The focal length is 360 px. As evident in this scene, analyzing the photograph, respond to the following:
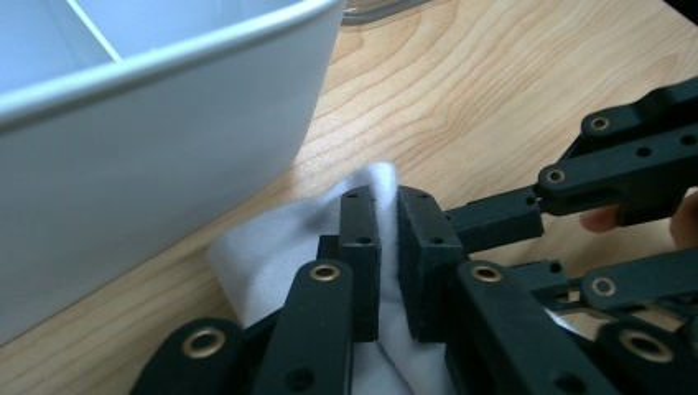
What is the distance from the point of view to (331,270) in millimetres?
73

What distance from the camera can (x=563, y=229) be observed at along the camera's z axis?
230mm

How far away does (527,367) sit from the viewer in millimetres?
49

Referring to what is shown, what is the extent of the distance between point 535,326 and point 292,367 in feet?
0.127

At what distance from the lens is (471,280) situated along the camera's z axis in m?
0.070

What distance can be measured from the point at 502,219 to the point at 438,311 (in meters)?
0.083

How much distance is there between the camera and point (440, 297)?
0.263 feet

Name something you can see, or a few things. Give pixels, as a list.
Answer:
- white tray (148, 124)

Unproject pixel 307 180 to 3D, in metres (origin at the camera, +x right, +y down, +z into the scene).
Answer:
(-0.025, -0.010, 0.209)

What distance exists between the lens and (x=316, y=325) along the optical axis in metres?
0.057

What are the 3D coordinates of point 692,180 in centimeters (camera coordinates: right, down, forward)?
(13.5, -0.7, 14.0)

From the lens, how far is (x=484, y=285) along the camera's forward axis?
6.8 cm

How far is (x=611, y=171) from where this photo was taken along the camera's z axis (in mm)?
137
